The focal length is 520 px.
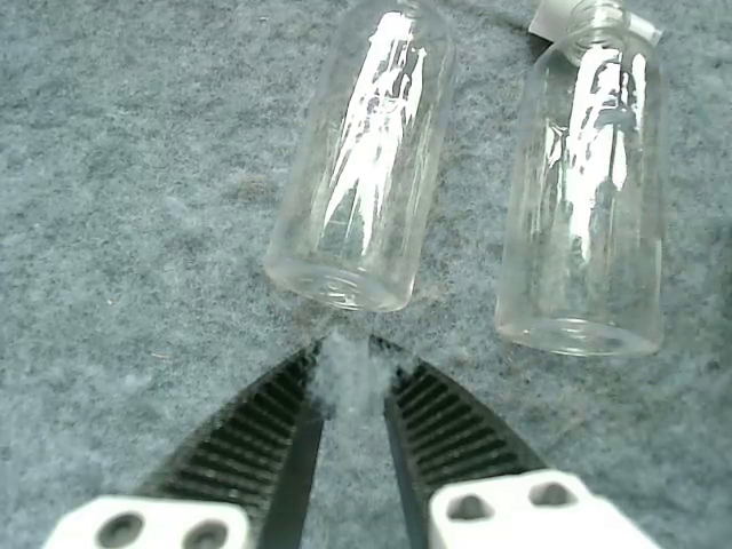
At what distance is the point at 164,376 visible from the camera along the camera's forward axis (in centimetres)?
16.0

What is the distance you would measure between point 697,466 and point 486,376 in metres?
0.06

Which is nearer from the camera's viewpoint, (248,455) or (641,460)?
(248,455)

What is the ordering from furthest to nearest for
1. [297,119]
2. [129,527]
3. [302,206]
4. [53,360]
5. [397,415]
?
[297,119] → [53,360] → [302,206] → [397,415] → [129,527]

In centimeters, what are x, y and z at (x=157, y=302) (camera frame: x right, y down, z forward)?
(-6.8, 0.9, 16.8)

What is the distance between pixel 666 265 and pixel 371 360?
107 millimetres

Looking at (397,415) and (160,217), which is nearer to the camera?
(397,415)

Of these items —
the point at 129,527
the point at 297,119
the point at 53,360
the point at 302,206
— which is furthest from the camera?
the point at 297,119

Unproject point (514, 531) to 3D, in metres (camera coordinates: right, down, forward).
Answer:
(0.020, 0.035, 0.071)

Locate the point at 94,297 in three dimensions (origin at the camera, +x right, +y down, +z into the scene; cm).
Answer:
(-8.9, 0.8, 16.9)

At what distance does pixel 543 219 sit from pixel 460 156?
0.170 ft

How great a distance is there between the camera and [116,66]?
197 mm

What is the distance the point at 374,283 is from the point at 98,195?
0.357ft

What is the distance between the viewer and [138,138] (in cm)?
18.6

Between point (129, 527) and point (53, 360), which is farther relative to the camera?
point (53, 360)

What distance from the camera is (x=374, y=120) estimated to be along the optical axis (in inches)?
5.76

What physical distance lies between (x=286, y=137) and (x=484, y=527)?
14.7 cm

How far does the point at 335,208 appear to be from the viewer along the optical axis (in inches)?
5.49

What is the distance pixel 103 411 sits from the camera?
15.8 cm

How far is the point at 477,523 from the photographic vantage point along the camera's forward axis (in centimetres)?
7.3

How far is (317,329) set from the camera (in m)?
0.16

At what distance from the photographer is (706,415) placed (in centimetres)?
15.0

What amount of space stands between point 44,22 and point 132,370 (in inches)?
5.85
